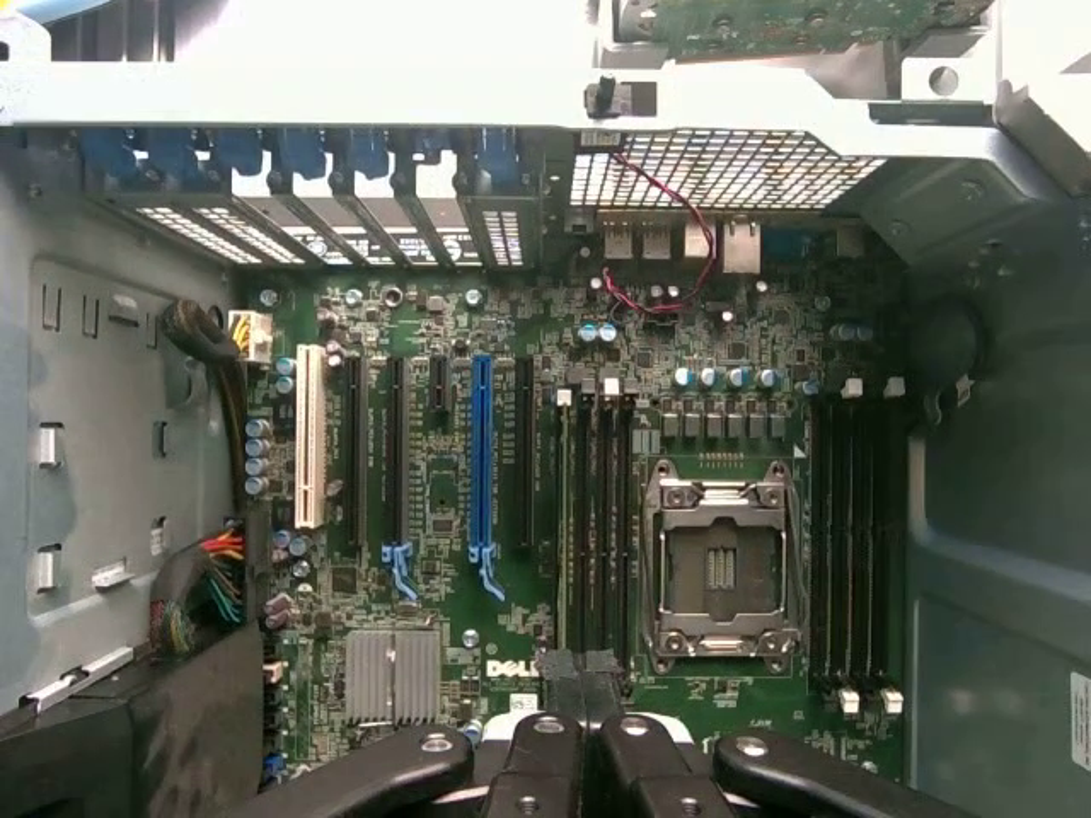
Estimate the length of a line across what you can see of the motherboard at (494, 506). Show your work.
Real size: about 30.6 cm
Edges: (268, 508), (897, 503)
Size in the image = sqrt((897 - 268)^2 + (508 - 503)^2) = 629 px
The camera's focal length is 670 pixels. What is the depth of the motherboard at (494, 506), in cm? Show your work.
Depth = focal length * real size / size in the image = 670 * 30.6 / 629 = 32.6 cm
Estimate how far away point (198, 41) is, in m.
0.344
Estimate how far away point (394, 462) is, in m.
0.321
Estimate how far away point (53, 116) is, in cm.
17.7
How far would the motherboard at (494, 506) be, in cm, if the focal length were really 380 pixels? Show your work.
Depth = focal length * real size / size in the image = 380 * 30.6 / 629 = 18.5 cm
